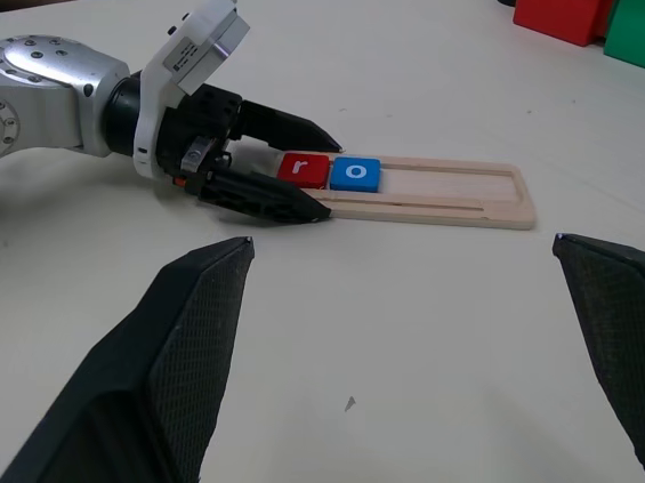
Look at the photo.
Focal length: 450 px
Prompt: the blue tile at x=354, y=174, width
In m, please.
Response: Around 0.034 metres, I'd say.

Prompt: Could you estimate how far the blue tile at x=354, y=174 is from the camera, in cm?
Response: Approximately 32.5 centimetres.

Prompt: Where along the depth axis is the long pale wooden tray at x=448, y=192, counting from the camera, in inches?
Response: Its depth is about 13.0 inches.

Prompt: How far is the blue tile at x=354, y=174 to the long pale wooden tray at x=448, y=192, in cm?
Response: I'd say 6.9 centimetres.

